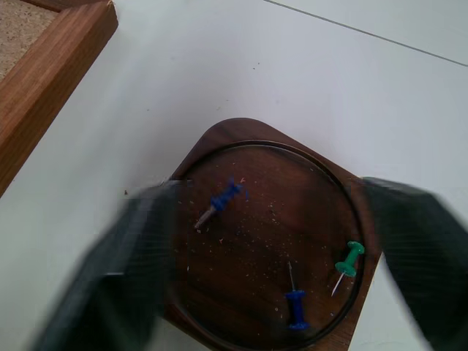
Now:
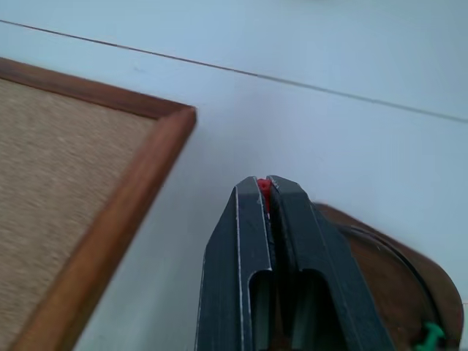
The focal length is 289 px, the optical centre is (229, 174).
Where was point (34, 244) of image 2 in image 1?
out of view
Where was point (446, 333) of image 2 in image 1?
moved
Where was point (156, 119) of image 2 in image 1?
[59, 11]
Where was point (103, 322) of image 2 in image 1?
out of view
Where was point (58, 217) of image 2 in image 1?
out of view
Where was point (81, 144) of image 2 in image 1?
out of view
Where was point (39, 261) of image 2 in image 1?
out of view
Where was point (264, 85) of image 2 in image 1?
out of view
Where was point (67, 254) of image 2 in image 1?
out of view
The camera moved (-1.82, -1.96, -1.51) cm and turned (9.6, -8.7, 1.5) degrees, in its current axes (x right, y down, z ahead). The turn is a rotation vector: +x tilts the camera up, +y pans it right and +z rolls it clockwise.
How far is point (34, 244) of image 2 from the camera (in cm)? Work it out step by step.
Same point in image 1: out of view, so can't triangulate
Depth by eye: about 13.9 cm
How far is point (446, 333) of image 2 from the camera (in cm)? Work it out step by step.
Same point in image 1: it moved, so can't triangulate
Depth by eye: about 11.6 cm
